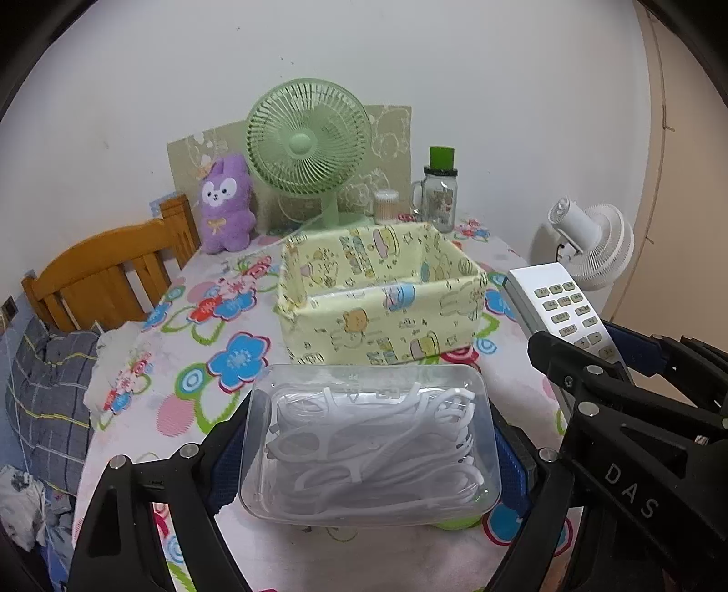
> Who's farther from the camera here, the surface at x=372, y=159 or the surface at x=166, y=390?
The surface at x=372, y=159
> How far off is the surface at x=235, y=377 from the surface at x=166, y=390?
9.9 cm
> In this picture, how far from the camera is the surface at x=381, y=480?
8.3 cm
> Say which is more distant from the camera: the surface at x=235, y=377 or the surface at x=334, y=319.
The surface at x=235, y=377
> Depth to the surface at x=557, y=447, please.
20.2 cm
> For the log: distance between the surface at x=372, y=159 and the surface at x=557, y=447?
65.6 cm
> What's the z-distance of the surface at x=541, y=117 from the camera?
52.8 cm
